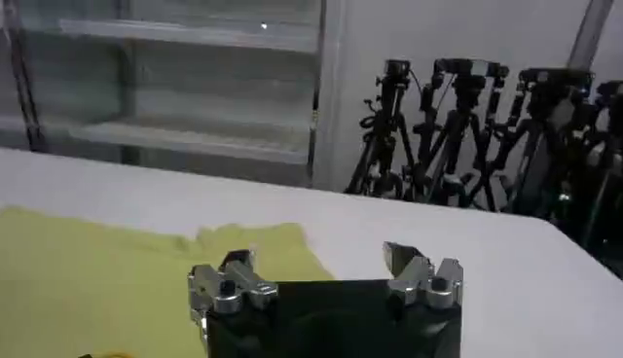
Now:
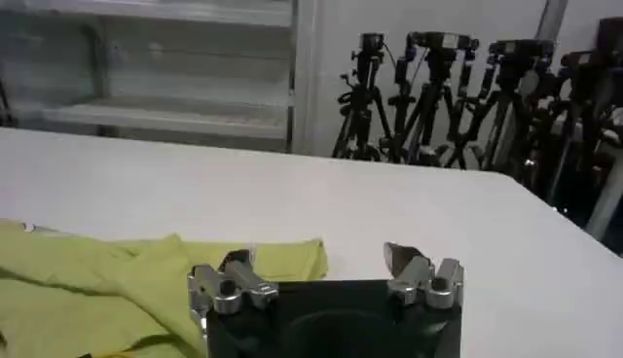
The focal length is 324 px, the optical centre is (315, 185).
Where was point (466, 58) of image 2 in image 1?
[495, 85]
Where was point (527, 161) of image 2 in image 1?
[561, 196]
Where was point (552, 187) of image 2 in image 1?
[589, 222]
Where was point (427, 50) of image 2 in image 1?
[455, 76]
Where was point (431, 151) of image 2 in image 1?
[456, 179]
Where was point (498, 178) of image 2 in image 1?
[538, 221]
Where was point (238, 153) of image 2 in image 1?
[261, 184]
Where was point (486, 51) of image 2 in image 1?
[516, 78]
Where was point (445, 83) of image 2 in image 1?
[472, 110]
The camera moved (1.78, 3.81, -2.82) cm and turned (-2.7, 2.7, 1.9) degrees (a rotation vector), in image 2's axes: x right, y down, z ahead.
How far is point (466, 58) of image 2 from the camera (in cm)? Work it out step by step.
Same point in image 1: (495, 85)
Lens distortion: small
Without the rotation = (495, 85) rotated by (2.7, -2.7, -1.9) degrees = (475, 65)
Disparity in x = 475 - 466 = 9 px, too small to triangulate
Depth by eye: about 120.9 cm
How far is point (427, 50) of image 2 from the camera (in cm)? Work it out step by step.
Same point in image 1: (455, 76)
Lens distortion: small
Without the rotation = (455, 76) rotated by (2.7, -2.7, -1.9) degrees = (436, 57)
Disparity in x = 436 - 427 = 9 px, too small to triangulate
Depth by eye: about 116.7 cm
